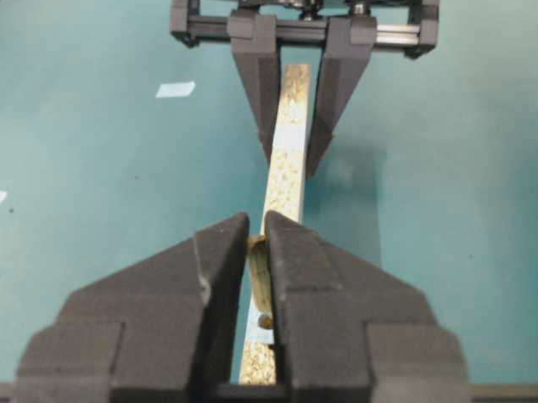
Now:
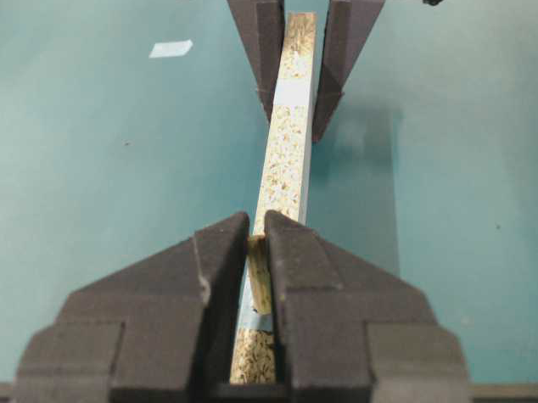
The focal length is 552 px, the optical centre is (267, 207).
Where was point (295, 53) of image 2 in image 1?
[292, 100]
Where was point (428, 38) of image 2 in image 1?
[410, 88]
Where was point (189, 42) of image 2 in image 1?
[192, 84]
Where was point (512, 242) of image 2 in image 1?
[484, 269]
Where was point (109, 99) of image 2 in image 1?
[117, 134]
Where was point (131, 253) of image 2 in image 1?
hidden
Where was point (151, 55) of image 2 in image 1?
[157, 95]
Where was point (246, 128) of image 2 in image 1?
[244, 163]
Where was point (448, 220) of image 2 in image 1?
[427, 249]
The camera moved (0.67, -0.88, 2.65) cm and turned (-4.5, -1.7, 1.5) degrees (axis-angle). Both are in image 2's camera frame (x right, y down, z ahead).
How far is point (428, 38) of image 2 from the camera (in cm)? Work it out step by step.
Same point in image 1: (410, 88)
Lens distortion: small
With the camera's turn undone = (410, 88) rotated by (4.5, 1.7, -1.5) degrees = (427, 36)
Disparity in y = 36 − 38 = -2 px, too small to triangulate
Depth ≈ 37.2 cm
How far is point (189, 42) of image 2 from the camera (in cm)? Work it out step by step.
Same point in image 1: (192, 84)
Lens distortion: small
With the camera's turn undone = (192, 84) rotated by (4.5, 1.7, -1.5) degrees = (203, 40)
Disparity in x = 203 − 189 = 14 px
Pixels from centre = 203 − 267 = -64 px
Depth = (focal length × move right − pixels from centre × move ahead) ÷ disparity = (552 × 0.67 − (-64) × 2.65) ÷ 14 = (369.84 − (-169.6)) ÷ 14 = 539.44 ÷ 14 = 38.5 cm
